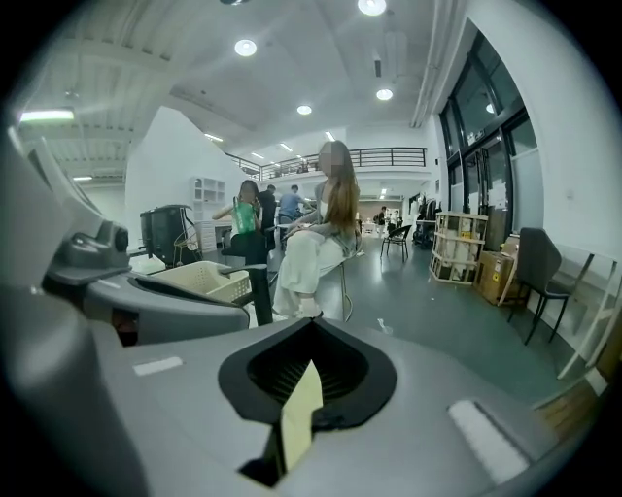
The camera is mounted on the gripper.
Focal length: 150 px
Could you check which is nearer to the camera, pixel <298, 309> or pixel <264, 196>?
pixel <298, 309>
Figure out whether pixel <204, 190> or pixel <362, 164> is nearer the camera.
pixel <204, 190>
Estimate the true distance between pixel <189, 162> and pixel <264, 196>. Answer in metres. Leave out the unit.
2.99
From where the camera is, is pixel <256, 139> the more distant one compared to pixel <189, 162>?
Yes.
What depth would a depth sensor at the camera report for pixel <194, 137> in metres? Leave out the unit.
2.61
